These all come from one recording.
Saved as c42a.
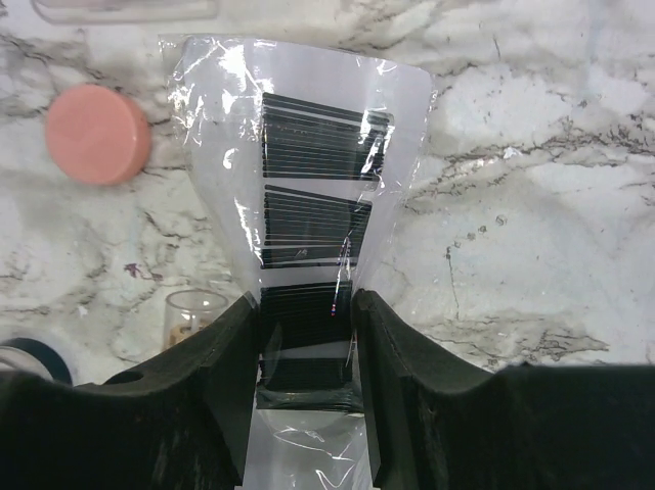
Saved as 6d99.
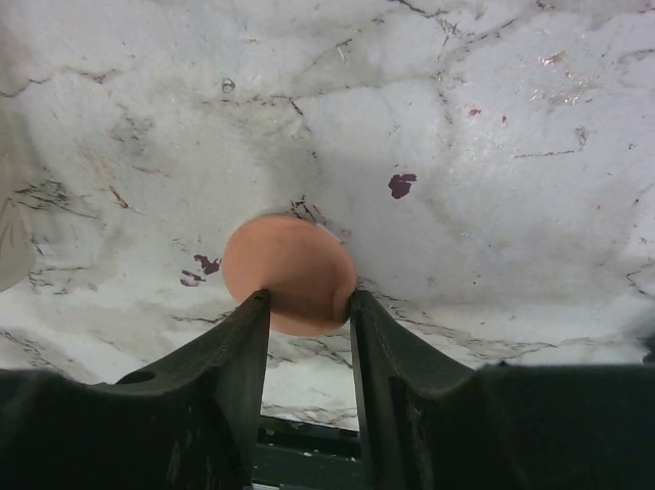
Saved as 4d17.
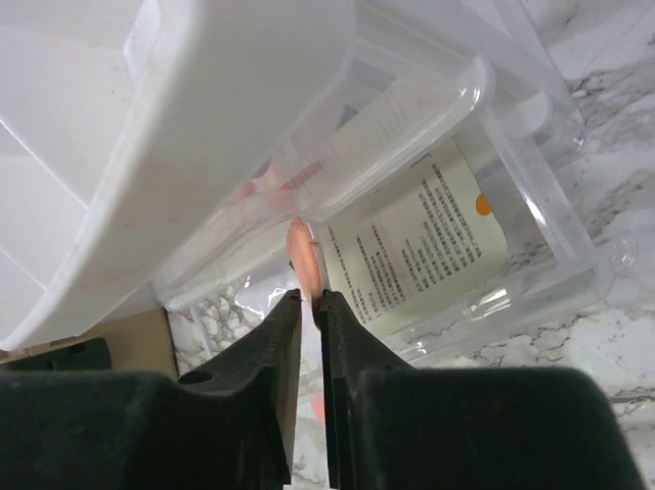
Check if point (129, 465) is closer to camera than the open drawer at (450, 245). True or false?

true

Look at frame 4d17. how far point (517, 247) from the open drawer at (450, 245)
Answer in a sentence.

The distance separating point (517, 247) and the open drawer at (450, 245) is roughly 9.8 centimeters.

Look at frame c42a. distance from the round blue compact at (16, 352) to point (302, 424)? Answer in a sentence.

The direct distance between the round blue compact at (16, 352) and point (302, 424) works out to 20.6 centimeters.

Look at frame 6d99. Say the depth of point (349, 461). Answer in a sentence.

The range from the camera to point (349, 461) is 22.4 centimeters.

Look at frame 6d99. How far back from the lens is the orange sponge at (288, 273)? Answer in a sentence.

The camera depth at the orange sponge at (288, 273) is 14.6 centimeters.

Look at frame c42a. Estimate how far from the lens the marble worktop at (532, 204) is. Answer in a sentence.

Along the camera's viewing axis, the marble worktop at (532, 204) is 22.6 centimeters out.

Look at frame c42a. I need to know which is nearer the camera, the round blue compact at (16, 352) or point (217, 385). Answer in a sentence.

Comparing the round blue compact at (16, 352) with point (217, 385), the nearer to the camera is point (217, 385).

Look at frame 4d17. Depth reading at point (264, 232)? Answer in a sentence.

The z-distance from the camera to point (264, 232) is 18.3 centimeters.

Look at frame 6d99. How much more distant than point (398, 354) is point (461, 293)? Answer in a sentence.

The distance from the camera to point (461, 293) exceeds that to point (398, 354) by 6.6 centimeters.

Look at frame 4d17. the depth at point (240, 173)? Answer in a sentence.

In camera coordinates, point (240, 173) has a depth of 9.4 centimeters.

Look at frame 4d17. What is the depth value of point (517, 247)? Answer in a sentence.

Point (517, 247) sits 24.6 centimeters from the camera.

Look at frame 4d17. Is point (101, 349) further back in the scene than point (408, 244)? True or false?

true

